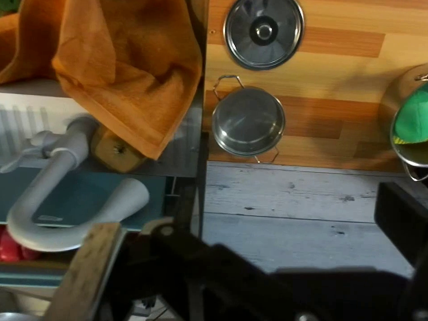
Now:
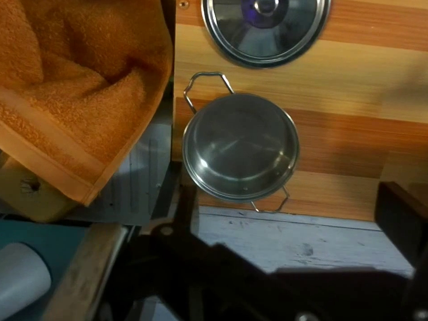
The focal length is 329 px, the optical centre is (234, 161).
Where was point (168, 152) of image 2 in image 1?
[200, 126]
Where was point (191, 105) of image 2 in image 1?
[217, 95]
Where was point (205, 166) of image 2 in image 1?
[224, 134]
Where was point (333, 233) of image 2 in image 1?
[309, 175]
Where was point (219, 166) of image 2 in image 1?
[233, 134]
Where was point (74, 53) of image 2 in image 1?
[132, 60]
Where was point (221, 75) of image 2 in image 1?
[236, 76]
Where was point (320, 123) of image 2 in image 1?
[300, 104]
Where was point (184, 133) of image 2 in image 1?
[212, 113]
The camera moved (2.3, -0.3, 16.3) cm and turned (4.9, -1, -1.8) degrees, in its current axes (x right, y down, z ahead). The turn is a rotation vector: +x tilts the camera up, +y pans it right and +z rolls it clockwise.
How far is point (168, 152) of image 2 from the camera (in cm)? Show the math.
Same point in image 1: (200, 126)
Lens distortion: small
Without the rotation = (200, 126) rotated by (-4.9, 1, 1.8) degrees = (207, 153)
Disparity in x = 207 - 168 = 39 px
Pixels from centre = 207 - 234 = -27 px
Depth = (focal length · move right - pixels from centre · move ahead) / disparity = (329 · 2.3 - (-27) · 16.3) / 39 = (756.7 - (-440.1)) / 39 = 1196.8 / 39 = 30.7 cm
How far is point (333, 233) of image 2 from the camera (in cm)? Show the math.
Same point in image 1: (309, 175)
Lens distortion: small
Without the rotation = (309, 175) rotated by (-4.9, 1, 1.8) degrees = (315, 206)
Disparity in y = 206 - 233 = -27 px
Pixels from centre = 206 - 161 = 45 px
Depth = (focal length · move down - pixels from centre · move ahead) / disparity = (329 · (-0.3) - 45 · 16.3) / (-27) = (-98.7 - 733.5) / (-27) = -832.2 / (-27) = 30.8 cm
